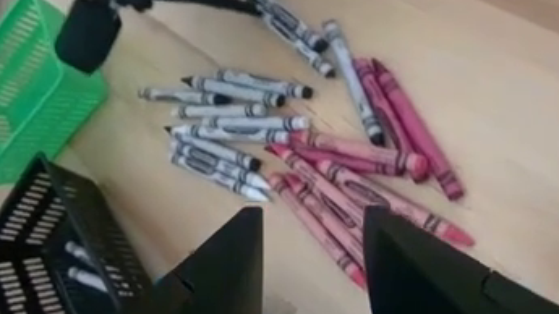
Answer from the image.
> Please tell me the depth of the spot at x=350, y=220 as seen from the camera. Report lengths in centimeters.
29.4 centimeters
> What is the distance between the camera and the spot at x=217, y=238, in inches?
3.4 inches
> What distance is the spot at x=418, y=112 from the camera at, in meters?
0.289 meters
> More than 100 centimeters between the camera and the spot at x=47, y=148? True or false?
false
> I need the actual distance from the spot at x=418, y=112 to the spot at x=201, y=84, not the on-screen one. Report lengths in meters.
0.159 meters
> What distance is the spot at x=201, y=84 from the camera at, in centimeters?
37.3 centimeters
